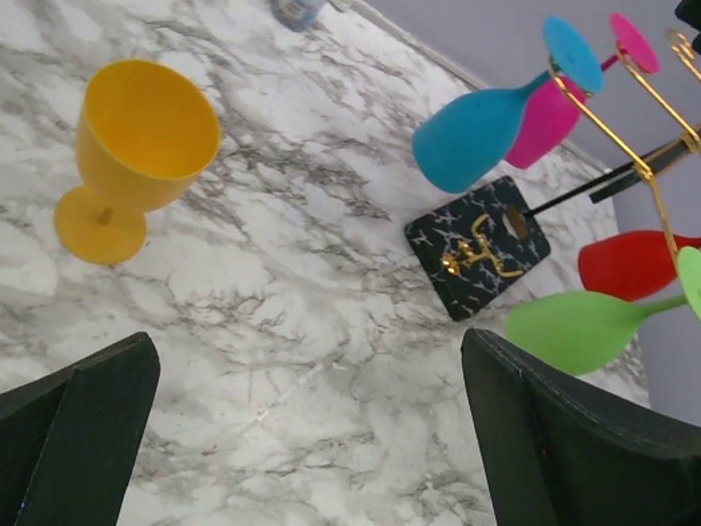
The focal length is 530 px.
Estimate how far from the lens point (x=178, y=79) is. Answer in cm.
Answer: 34.1
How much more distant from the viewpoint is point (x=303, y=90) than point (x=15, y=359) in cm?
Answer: 27.5
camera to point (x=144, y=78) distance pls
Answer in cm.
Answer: 33.4
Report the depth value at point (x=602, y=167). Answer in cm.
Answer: 109.0
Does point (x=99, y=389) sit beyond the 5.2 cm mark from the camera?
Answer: Yes.
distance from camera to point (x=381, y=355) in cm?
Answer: 57.0
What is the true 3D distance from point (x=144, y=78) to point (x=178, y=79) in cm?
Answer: 2.1
